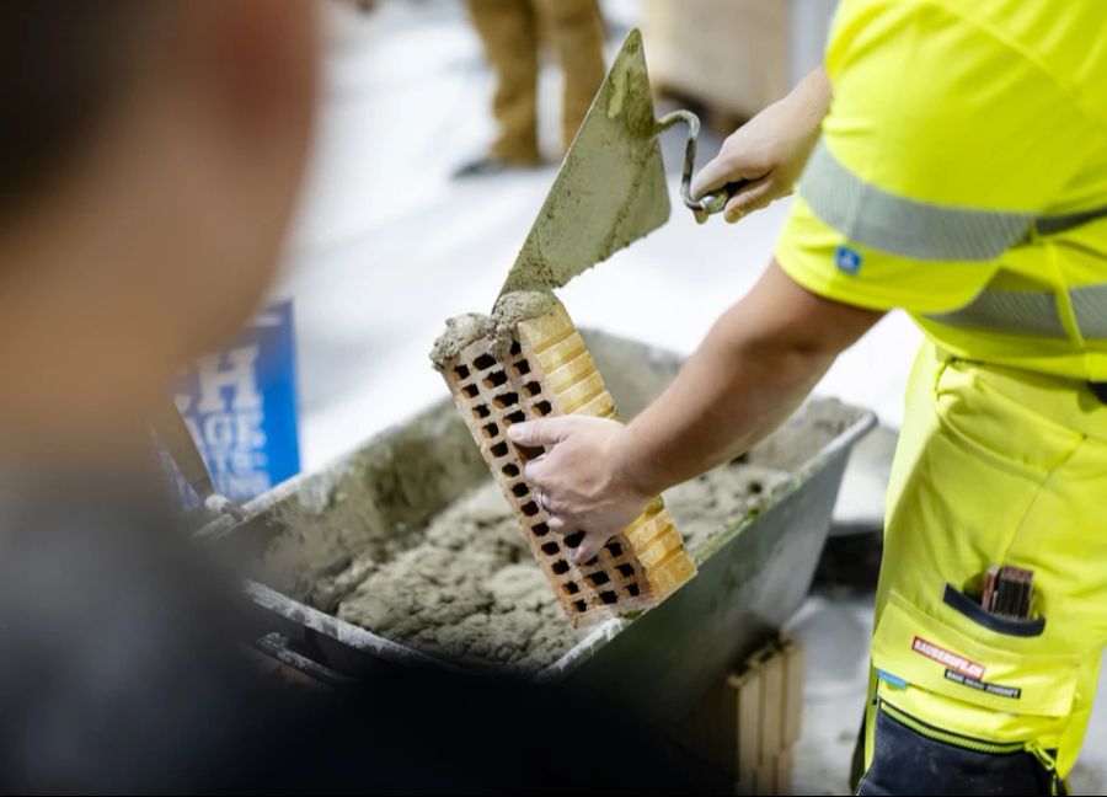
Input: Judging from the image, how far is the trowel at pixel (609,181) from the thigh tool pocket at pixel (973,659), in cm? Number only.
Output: 51.6
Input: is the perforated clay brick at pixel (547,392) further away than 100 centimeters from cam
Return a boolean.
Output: true
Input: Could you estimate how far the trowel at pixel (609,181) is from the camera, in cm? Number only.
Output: 157.8
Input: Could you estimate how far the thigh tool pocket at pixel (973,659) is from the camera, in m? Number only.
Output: 1.439
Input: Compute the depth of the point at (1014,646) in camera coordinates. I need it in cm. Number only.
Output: 142.9
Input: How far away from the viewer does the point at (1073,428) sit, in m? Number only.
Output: 1.377
